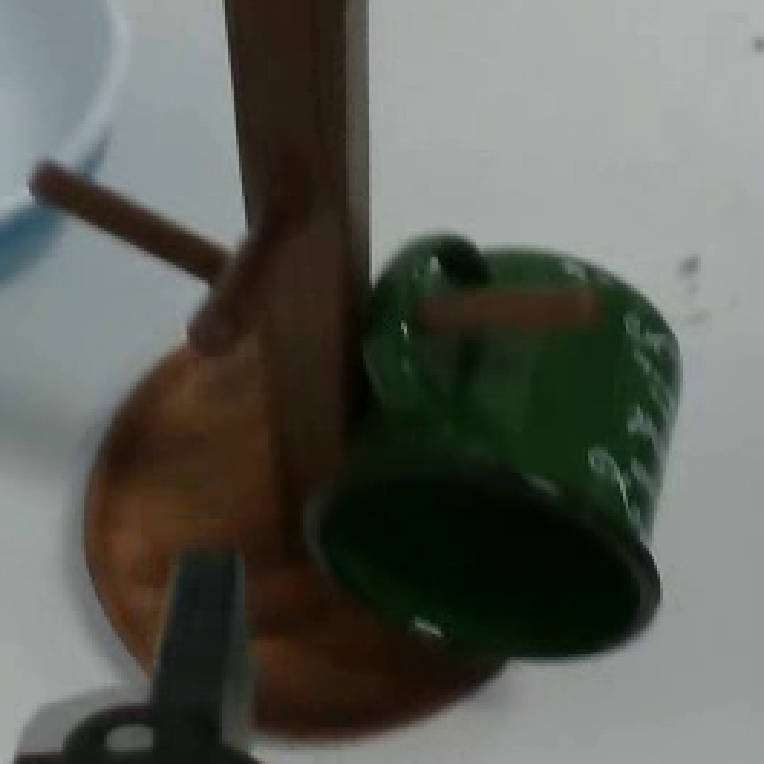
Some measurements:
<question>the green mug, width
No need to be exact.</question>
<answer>77mm</answer>
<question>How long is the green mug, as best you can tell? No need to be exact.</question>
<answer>112mm</answer>
